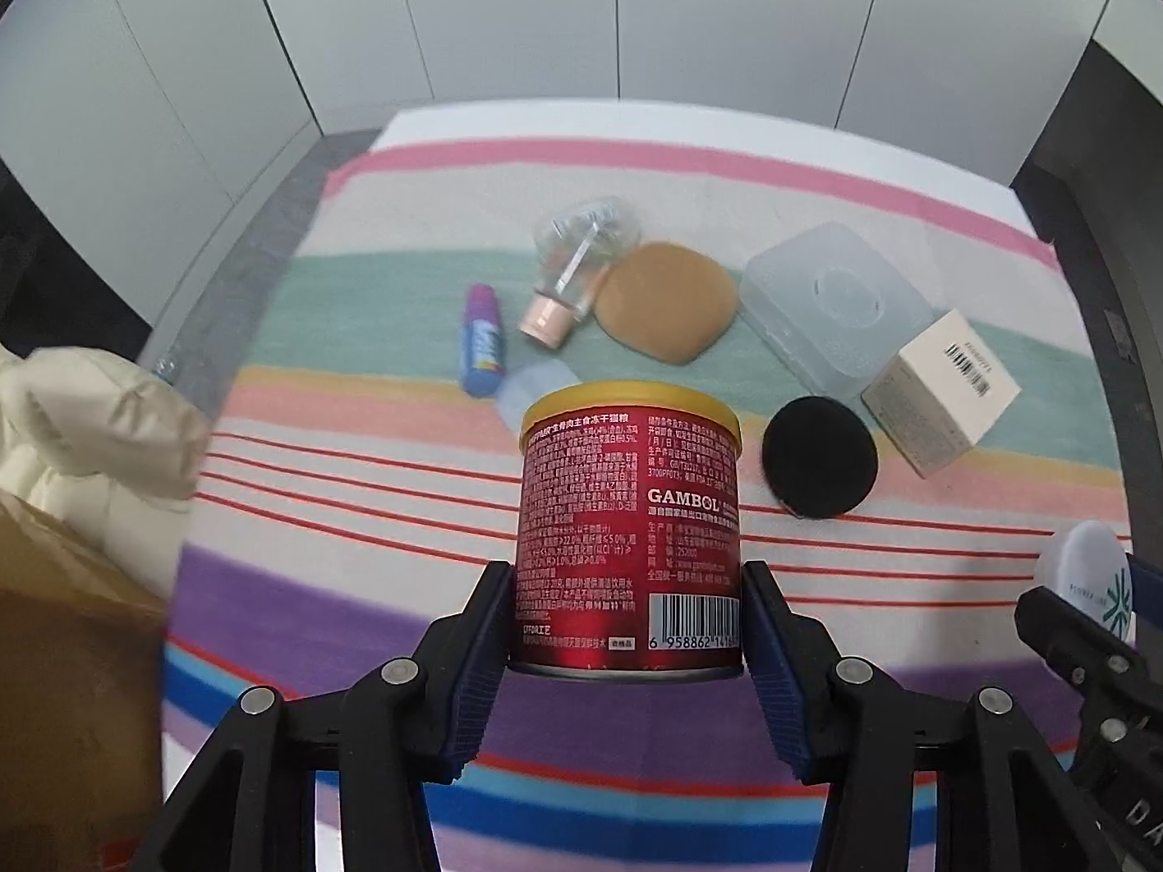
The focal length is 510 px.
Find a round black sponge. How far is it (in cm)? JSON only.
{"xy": [820, 456], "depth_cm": 20.1}
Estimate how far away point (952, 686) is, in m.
0.168
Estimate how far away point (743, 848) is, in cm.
14.8
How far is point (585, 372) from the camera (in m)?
0.226
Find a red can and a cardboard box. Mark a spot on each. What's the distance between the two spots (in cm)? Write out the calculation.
Red can: at (627, 538), depth ≈ 9.4 cm
Cardboard box: at (938, 397), depth ≈ 17.2 cm
Offset in the image plane ≈ 13.1 cm
Depth offset = 17.2 − 9.4 = 7.8 cm
Total distance = √(offset in the image plane² + depth offset²) = √(13.1² + 7.8²) = 15.2 cm
